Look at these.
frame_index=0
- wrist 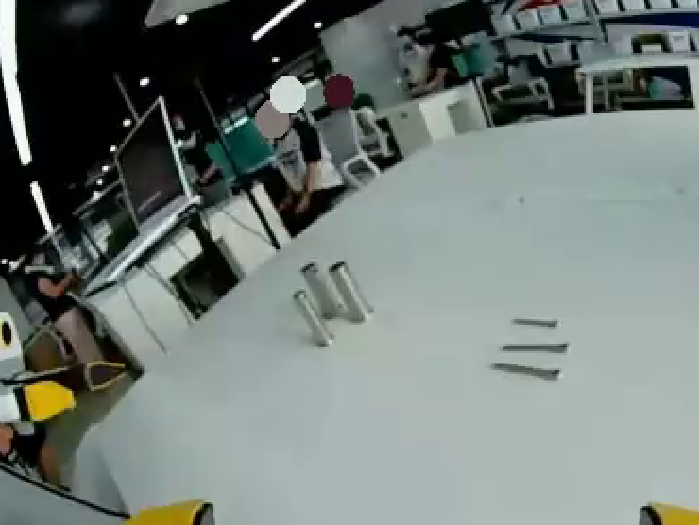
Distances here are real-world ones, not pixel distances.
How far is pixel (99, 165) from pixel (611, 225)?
about 18 feet
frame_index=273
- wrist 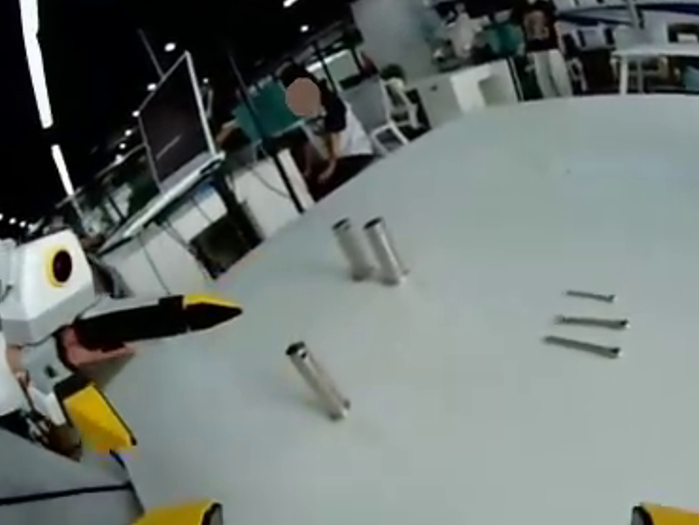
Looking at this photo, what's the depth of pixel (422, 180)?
about 2 feet
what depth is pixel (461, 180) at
about 2 feet
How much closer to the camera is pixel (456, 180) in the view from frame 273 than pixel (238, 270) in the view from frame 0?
5 feet
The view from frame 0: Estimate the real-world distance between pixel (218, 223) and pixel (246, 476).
about 7 feet
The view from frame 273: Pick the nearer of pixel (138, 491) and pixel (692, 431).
pixel (692, 431)
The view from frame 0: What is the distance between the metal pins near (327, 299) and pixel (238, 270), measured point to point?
about 6 feet
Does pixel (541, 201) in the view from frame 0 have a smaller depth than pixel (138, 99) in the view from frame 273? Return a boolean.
true
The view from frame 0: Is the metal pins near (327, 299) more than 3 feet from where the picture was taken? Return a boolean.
false
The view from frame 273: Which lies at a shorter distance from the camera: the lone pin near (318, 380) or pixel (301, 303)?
the lone pin near (318, 380)
